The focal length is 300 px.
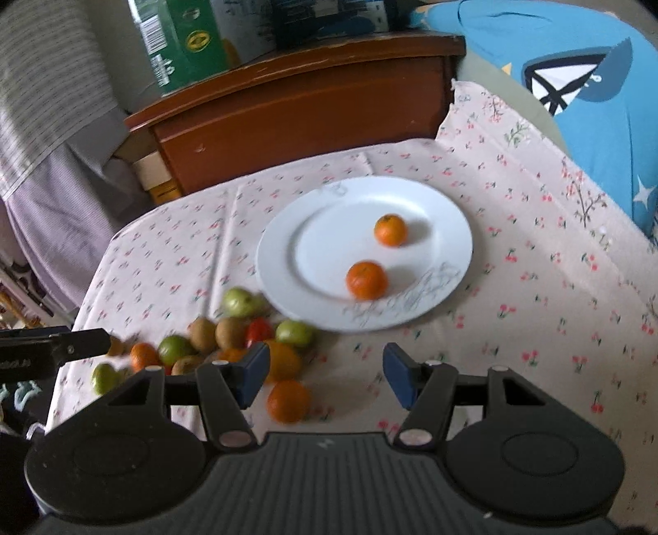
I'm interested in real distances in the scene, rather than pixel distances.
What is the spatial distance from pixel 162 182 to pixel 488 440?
68.0cm

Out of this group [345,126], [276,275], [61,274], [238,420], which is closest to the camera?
[238,420]

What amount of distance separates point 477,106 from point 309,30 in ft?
1.290

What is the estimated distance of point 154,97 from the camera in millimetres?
658

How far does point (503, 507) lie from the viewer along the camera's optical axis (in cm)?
3.3

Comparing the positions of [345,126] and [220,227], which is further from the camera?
[345,126]

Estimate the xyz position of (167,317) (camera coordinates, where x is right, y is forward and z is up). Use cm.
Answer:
(-16.3, 28.7, -4.3)

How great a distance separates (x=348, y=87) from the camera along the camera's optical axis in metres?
0.356

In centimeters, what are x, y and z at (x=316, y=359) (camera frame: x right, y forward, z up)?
(-0.6, 22.2, -6.2)

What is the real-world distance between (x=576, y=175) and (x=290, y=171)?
361 mm

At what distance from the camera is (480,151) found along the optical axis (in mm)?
326

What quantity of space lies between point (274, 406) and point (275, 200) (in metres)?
0.273

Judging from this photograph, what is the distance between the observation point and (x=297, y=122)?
0.392 metres

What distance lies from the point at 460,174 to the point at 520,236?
0.412 feet

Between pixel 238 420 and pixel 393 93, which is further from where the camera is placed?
pixel 393 93

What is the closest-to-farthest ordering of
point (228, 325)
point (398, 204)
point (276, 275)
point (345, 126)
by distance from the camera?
point (228, 325) → point (276, 275) → point (398, 204) → point (345, 126)

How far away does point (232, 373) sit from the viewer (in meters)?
0.097

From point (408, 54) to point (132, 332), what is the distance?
1.547 feet

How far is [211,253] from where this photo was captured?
0.341 meters

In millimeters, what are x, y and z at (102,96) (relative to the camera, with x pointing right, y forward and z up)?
(-504, 464, 407)

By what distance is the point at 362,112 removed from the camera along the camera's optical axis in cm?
38.6

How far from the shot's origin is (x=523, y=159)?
0.251 meters

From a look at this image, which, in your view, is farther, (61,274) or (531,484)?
(61,274)
